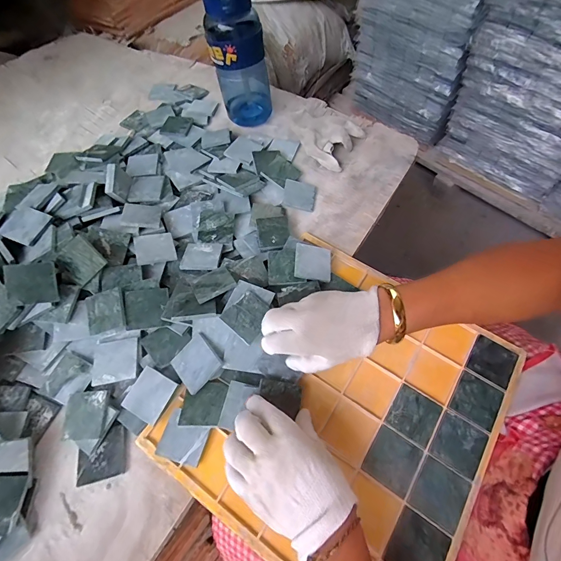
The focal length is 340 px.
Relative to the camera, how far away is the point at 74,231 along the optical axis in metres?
0.473

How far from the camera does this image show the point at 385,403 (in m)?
0.381

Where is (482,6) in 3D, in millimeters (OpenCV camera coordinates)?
(461, -623, 701)

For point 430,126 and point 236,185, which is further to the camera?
point 430,126

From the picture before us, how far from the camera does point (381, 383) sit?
39.2 centimetres

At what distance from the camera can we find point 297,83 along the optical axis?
3.235 feet

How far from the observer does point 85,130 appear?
655 mm

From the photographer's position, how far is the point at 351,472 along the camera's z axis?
1.176ft

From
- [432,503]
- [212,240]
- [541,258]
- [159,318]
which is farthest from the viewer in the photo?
[212,240]

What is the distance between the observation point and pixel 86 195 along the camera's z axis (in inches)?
19.41

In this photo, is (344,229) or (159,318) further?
(344,229)

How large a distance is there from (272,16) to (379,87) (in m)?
0.364

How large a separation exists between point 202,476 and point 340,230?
34.5cm

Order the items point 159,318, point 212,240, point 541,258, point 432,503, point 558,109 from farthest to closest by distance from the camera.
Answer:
point 558,109, point 212,240, point 159,318, point 432,503, point 541,258

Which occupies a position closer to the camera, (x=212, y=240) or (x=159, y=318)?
(x=159, y=318)

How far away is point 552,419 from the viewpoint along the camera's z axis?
0.335 m

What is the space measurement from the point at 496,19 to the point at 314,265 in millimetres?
769

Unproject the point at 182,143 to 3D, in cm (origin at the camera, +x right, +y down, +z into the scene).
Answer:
(-16.4, -23.7, 59.1)

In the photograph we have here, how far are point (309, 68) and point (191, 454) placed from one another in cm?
101.5

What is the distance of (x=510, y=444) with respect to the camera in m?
0.337

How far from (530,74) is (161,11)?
89.2cm

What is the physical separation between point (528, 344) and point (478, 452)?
14.8 centimetres

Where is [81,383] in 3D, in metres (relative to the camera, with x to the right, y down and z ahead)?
(-0.226, 0.117, 0.424)
